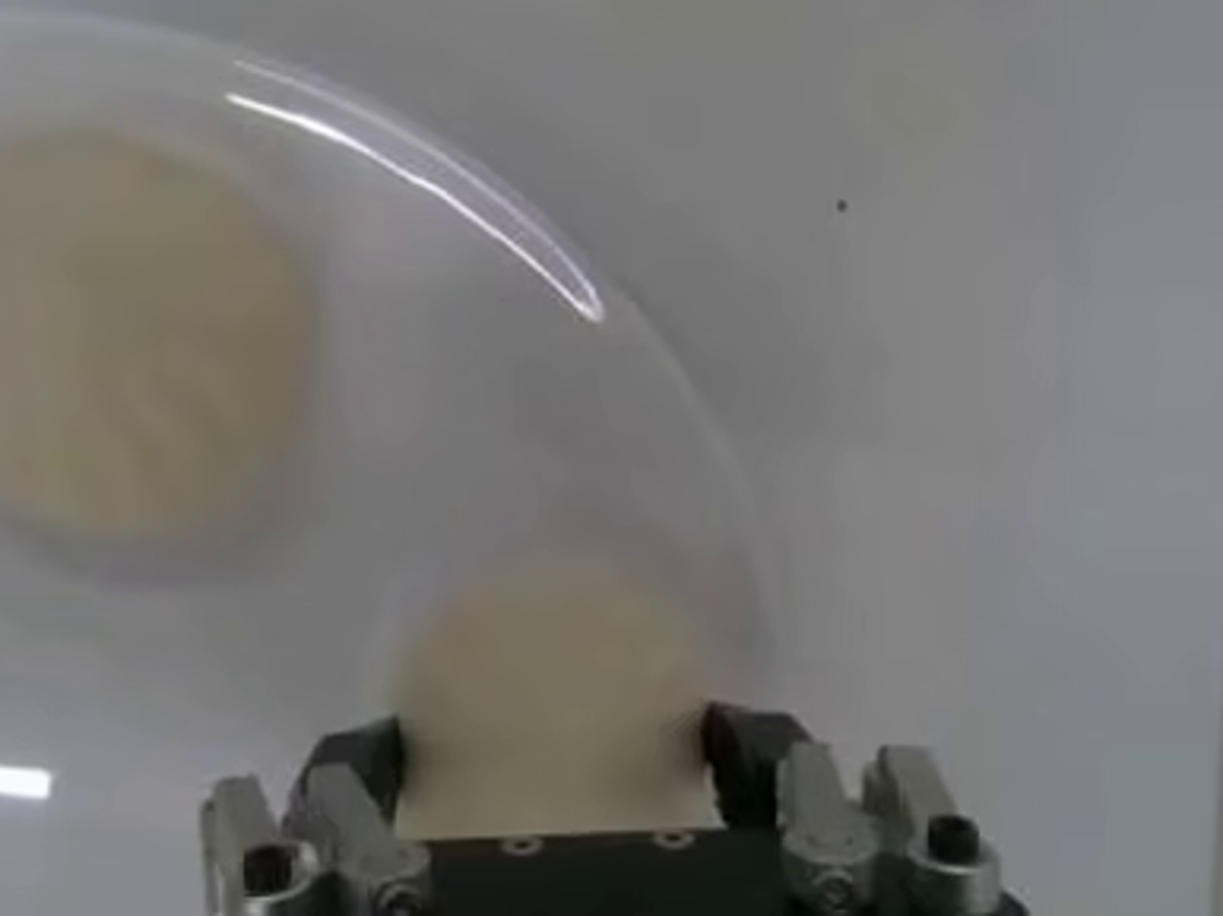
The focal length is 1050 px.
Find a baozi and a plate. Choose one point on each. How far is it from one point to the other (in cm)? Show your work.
Baozi: at (102, 347), depth ≈ 24.4 cm
Plate: at (438, 188), depth ≈ 24.5 cm
Gap in the image plane ≈ 8.7 cm
Depth gap = 24.5 - 24.4 = 0.1 cm
Distance = √(gap in the image plane² + depth gap²) = √(8.7² + 0.1²) = 8.7 cm
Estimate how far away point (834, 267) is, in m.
0.296
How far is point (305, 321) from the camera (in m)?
0.245
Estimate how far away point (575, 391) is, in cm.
25.7
